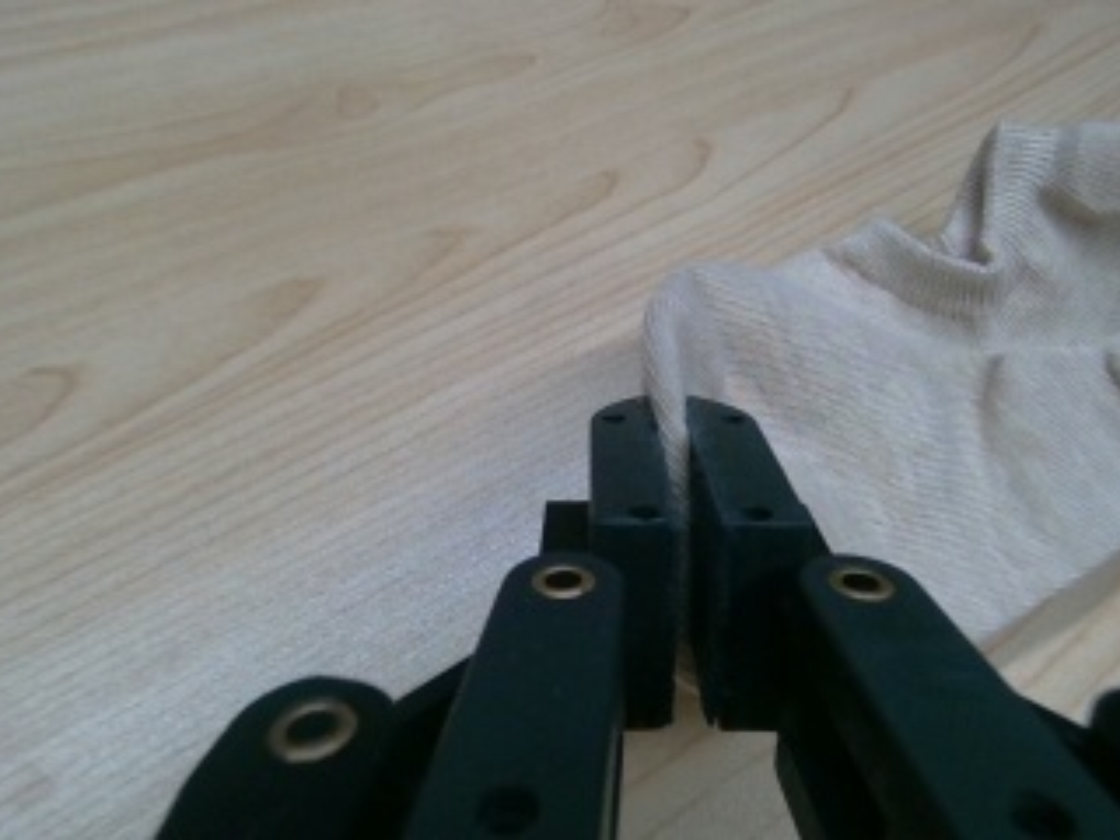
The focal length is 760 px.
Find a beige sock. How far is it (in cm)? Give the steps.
Pixel: (995, 386)
Edges: (923, 240), (1074, 575)
Size in the image = √((1074 - 923)² + (575 - 240)²) = 367 px
Actual size ≈ 7.5 cm
Depth = focal length · actual size / size in the image = 760 · 7.5 / 367 = 15.5 cm
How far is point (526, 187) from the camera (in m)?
0.197
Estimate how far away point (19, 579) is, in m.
0.123
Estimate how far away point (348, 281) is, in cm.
17.0
